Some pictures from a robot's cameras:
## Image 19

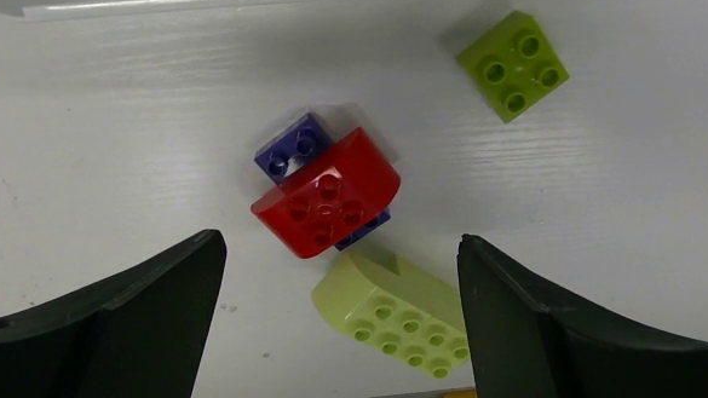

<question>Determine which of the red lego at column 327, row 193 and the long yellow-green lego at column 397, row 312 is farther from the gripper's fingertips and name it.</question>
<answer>The long yellow-green lego</answer>
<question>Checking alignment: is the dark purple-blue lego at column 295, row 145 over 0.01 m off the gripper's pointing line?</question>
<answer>Yep</answer>
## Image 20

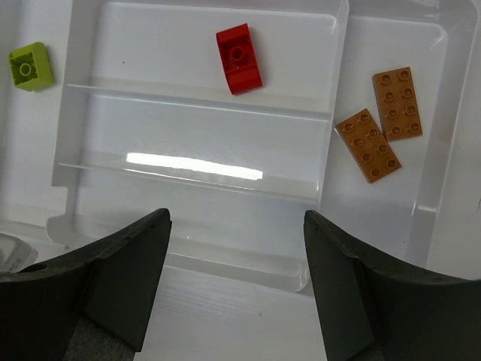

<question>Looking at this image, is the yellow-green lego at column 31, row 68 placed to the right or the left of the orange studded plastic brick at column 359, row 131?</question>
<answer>Left</answer>
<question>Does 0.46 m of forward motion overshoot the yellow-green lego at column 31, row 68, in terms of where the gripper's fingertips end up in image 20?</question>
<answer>Yep</answer>
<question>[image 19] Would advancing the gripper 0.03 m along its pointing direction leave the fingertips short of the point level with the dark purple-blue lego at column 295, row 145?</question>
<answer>Yep</answer>
